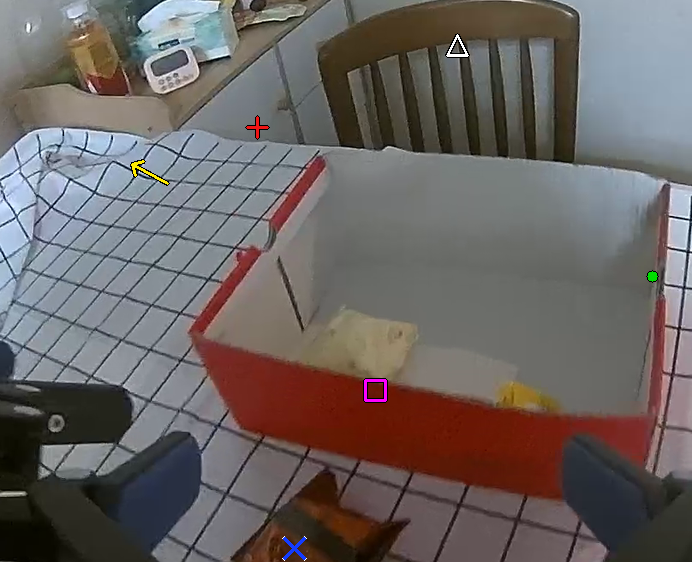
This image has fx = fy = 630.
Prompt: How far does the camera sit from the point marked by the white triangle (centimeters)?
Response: 105.7 cm.

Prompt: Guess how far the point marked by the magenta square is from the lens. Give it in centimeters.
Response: 33.7 cm.

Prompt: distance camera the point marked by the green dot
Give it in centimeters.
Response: 46.3 cm.

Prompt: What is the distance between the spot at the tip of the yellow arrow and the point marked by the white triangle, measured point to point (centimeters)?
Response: 60.2 cm.

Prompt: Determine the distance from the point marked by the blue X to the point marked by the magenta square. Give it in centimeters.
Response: 10.2 cm.

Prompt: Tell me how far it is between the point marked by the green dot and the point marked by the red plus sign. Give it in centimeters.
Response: 72.3 cm.

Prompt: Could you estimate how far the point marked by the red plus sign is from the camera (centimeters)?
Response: 102.1 cm.

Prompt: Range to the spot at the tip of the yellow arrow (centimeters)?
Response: 78.5 cm.

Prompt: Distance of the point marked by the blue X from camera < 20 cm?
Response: No.

